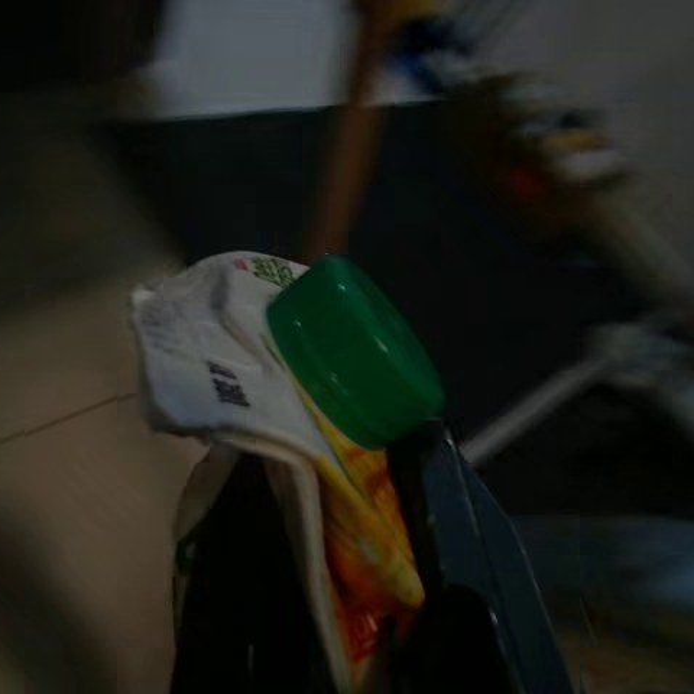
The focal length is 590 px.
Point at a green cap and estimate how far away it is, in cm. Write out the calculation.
Pixel: (352, 347)
Edge pixels: (299, 281), (411, 430)
Size in pixels = sqrt((411 - 299)^2 + (430 - 281)^2) = 186 px
Physical size ≈ 2.4 cm
Depth = focal length * physical size / size in pixels = 590 * 2.4 / 186 = 7.6 cm
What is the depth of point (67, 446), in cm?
84.0
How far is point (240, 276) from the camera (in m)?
0.079
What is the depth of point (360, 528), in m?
0.066
